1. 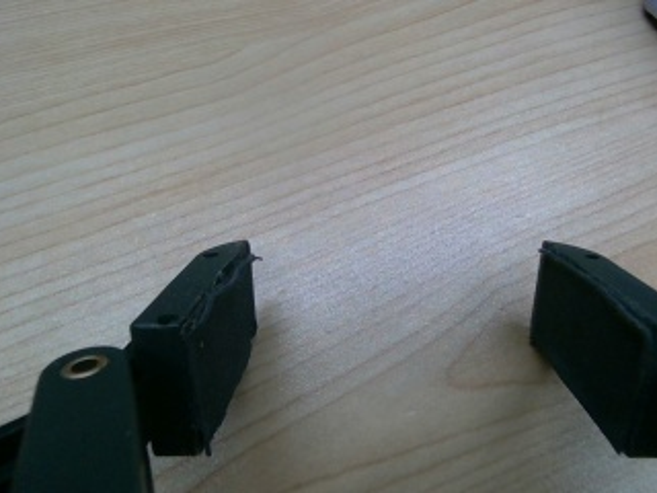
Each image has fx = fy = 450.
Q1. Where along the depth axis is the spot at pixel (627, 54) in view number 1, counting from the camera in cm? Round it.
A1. About 15 centimetres from the camera.

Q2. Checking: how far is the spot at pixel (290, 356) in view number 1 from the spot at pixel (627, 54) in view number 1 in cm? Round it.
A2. Just about 16 centimetres.

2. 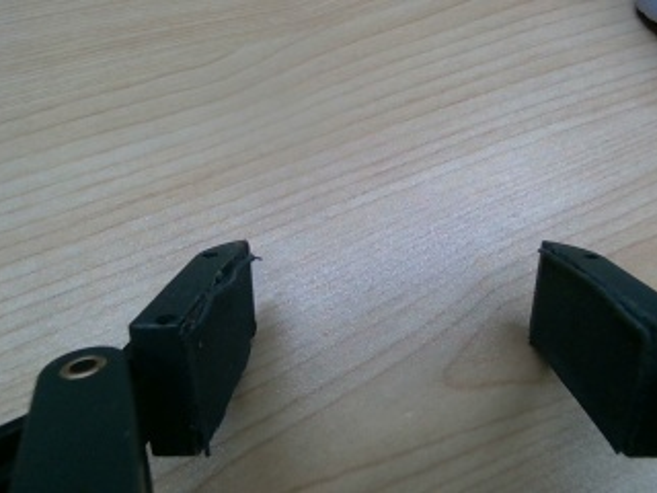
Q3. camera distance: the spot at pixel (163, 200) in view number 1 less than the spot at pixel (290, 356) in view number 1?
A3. No

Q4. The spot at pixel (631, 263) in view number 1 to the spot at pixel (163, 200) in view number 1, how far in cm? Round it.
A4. My estimate is 13 centimetres.

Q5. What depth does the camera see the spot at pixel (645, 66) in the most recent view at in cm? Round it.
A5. It's about 15 centimetres away.

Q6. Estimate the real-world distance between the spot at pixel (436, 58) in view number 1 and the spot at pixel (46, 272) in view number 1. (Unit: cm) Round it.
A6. My estimate is 14 centimetres.

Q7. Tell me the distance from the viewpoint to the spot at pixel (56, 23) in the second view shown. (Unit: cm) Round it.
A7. About 17 centimetres.

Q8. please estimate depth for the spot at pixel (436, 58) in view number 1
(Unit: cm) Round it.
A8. Maybe 15 centimetres.

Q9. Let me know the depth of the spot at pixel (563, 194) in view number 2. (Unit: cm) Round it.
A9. That's 12 centimetres.

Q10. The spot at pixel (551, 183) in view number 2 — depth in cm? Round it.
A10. Approximately 13 centimetres.

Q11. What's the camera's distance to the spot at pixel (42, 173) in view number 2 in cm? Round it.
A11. The camera is 14 centimetres from the spot at pixel (42, 173) in view number 2.

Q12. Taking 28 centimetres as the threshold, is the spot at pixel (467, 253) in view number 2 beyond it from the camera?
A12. No

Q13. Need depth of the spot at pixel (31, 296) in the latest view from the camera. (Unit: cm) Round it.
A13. Looks like 12 centimetres.

